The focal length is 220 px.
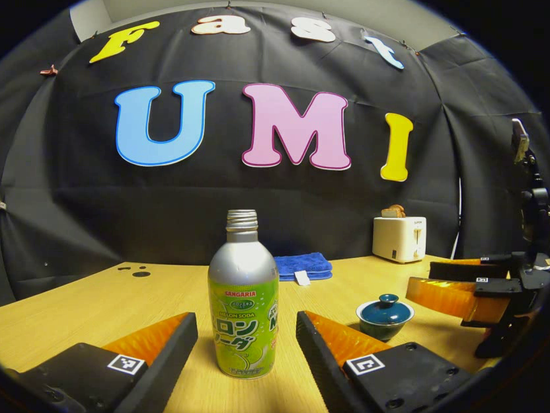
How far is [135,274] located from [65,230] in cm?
32.1

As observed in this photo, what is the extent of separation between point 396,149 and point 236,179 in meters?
0.619

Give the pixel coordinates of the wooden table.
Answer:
[76,306]

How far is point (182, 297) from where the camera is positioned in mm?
381

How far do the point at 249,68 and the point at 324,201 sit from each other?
54.9 cm

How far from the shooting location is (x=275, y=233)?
638 mm

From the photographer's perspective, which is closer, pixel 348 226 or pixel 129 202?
pixel 129 202

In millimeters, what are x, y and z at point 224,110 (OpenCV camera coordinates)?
(-137, -318, 545)

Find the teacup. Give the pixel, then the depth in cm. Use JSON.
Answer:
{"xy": [385, 315], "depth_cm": 21.0}

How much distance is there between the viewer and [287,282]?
1.686 feet

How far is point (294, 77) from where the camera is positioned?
0.577 metres

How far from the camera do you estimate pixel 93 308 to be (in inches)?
9.83

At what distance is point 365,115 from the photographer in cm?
65.4

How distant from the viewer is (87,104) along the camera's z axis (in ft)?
1.428

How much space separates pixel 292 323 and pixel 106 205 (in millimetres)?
631

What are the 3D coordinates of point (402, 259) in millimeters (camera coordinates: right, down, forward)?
(437, 189, 602)

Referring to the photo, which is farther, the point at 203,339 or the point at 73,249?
the point at 73,249

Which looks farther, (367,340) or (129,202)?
(129,202)

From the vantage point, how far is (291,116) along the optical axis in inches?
23.08
